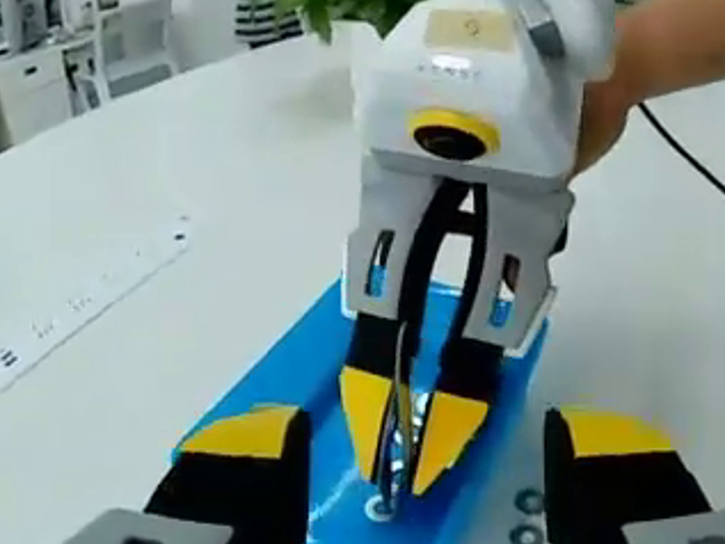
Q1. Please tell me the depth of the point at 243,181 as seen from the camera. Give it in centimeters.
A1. Roughly 52.1 centimeters.

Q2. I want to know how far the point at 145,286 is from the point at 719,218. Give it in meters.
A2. They're about 0.539 meters apart.

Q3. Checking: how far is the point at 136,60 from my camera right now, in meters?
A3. 2.219 meters or so.

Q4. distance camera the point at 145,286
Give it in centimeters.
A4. Close to 37.8 centimeters.

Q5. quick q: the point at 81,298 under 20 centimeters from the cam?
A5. no

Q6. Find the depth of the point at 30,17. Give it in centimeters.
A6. Roughly 221.7 centimeters.

